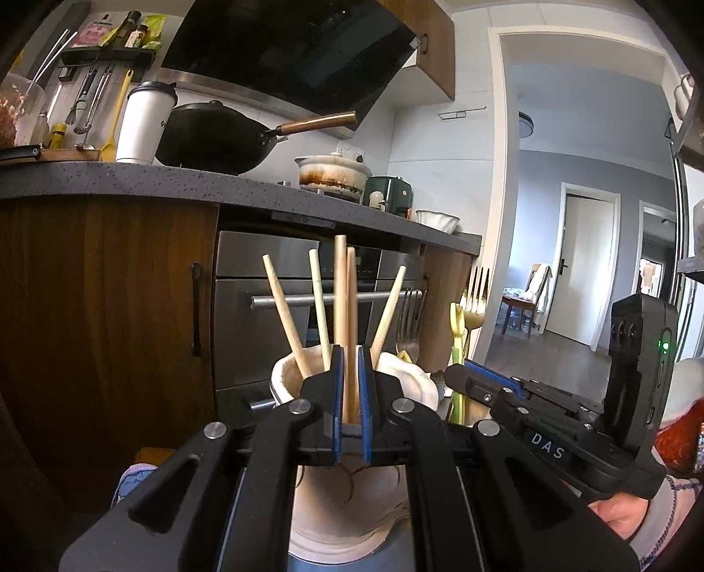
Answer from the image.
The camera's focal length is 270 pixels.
Depth to the spot at (182,185), please. (in m)

0.30 metres

What's the z-distance of the spot at (563,161) from the camera (m)?

2.52 metres

Estimate the camera's range to the spot at (241,454). (in m)

0.06 metres

farther from camera: the spot at (566,267) or the spot at (370,141)?

the spot at (566,267)

Checking: how far is the spot at (426,120) from my camera right now (m)?

1.21 metres

Estimate the true distance between the spot at (566,267) and the spot at (241,454). (in m)

4.14 metres

Find the real distance, not the image one, between the spot at (520,264) and the spot at (182,185). (in m)

3.79 metres

How far from the camera would you say the spot at (520,264) is (m)?

3.12 metres

